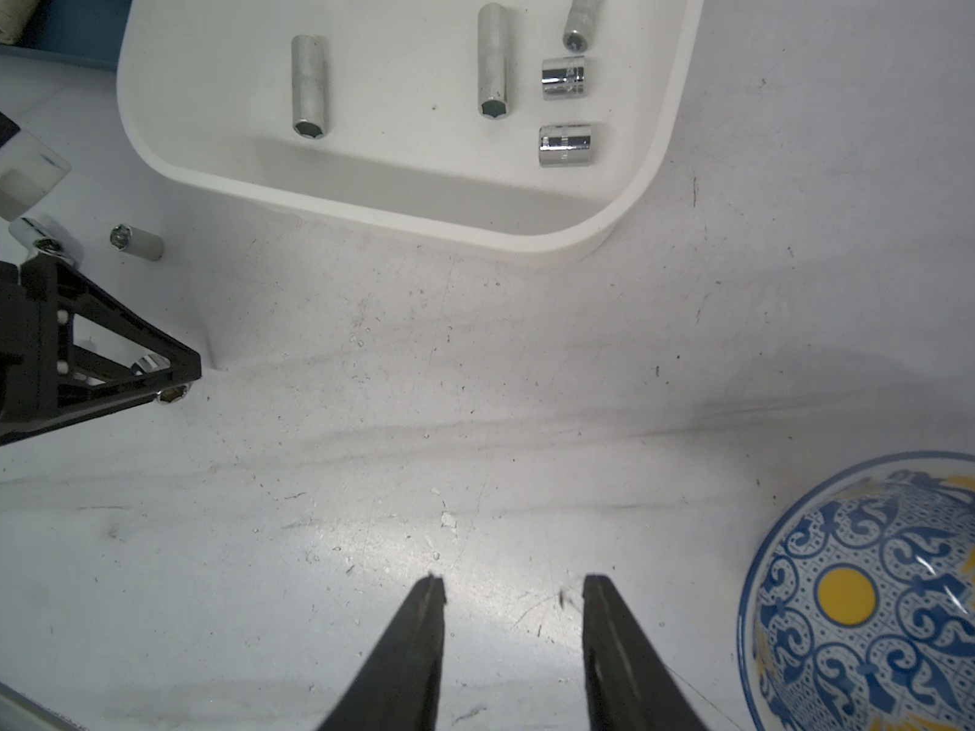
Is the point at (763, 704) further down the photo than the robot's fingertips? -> yes
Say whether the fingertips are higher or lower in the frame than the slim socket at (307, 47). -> lower
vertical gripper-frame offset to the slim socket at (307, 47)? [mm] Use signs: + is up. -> +136
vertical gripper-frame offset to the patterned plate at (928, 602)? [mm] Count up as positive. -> -68
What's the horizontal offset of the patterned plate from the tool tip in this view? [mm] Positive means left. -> -169
